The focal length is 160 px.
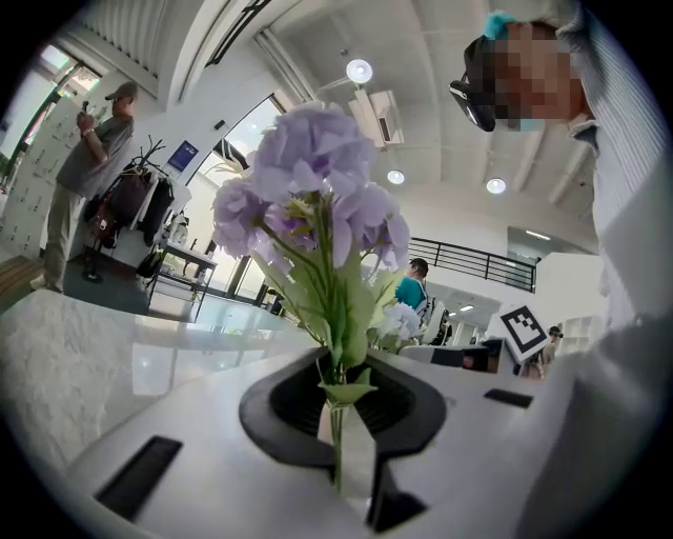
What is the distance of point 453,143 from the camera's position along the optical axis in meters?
2.69

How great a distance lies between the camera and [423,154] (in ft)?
10.84
